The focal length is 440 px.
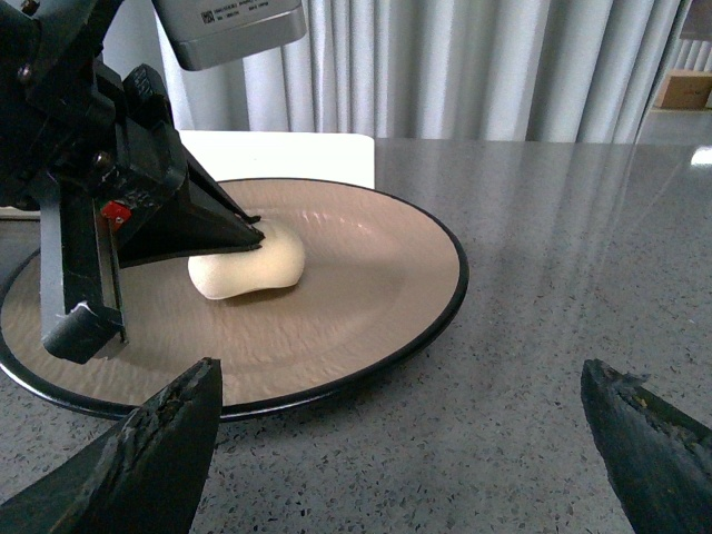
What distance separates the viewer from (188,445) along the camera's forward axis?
8.4 centimetres

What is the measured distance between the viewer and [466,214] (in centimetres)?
40.7

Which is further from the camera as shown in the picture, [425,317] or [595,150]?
[595,150]

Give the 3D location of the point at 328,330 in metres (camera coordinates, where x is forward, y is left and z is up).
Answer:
(0.226, 0.014, -0.030)

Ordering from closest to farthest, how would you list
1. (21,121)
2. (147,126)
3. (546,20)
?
1. (21,121)
2. (147,126)
3. (546,20)

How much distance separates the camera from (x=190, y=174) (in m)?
0.199

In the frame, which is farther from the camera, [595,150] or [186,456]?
[595,150]

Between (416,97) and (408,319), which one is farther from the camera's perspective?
(416,97)

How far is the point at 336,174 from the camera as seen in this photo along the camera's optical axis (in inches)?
19.43

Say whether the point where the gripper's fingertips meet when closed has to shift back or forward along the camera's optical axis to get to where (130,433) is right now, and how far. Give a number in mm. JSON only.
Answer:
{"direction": "back", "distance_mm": 27}

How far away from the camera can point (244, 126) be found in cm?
67.0

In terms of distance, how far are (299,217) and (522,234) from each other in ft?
0.618

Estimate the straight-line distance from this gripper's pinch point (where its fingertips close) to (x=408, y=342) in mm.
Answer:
73

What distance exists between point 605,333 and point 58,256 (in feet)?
0.877

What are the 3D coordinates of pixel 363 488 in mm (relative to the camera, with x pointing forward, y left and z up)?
(170, -3, -83)

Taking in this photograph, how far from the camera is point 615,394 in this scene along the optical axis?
87 millimetres

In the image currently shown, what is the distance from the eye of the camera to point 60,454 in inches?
7.21

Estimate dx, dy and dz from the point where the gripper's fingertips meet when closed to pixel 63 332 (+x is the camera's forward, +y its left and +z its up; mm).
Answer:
(22, 89, 6)

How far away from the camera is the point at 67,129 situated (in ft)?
0.440

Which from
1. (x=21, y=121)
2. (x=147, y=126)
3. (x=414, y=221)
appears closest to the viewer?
(x=21, y=121)

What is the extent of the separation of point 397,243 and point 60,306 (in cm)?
18.0

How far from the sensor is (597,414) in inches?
3.69

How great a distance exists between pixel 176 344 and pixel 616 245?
1.094ft

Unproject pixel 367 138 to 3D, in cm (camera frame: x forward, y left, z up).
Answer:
(58.1, -1.5, 17.6)

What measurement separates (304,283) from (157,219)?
0.333 ft

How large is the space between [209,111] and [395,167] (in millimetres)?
305

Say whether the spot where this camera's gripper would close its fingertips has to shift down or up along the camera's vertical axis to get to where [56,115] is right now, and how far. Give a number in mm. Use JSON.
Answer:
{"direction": "up", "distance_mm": 69}
